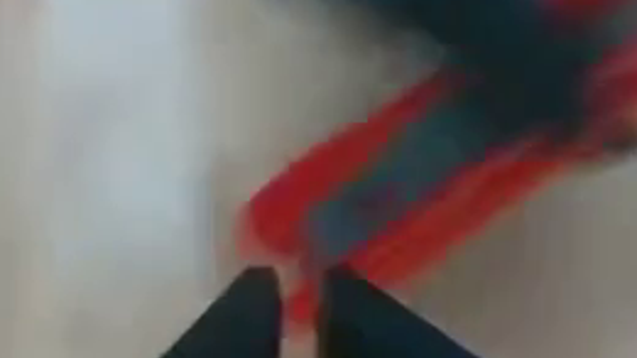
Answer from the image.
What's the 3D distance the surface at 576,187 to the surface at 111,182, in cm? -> 12.5
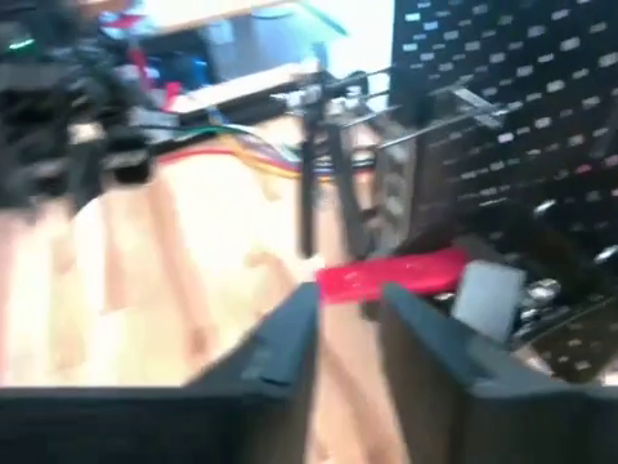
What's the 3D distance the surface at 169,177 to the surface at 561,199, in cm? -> 52.5
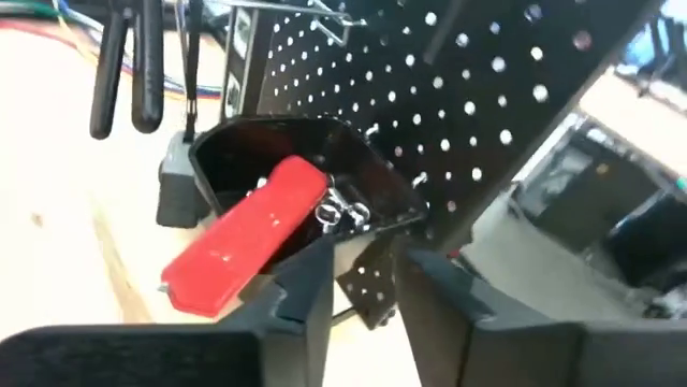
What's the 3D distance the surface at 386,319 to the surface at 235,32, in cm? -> 25.4
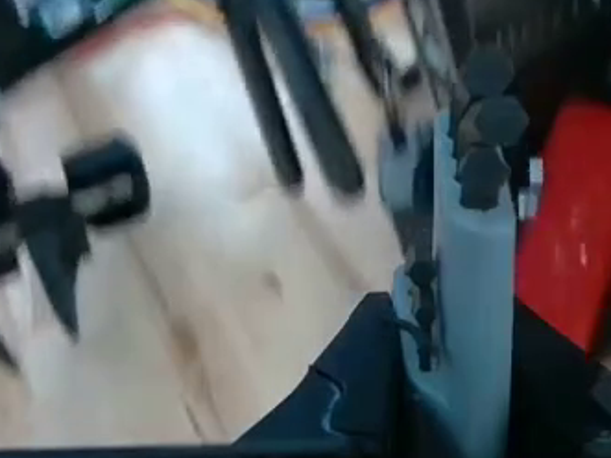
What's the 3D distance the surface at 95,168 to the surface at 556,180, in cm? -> 26.1
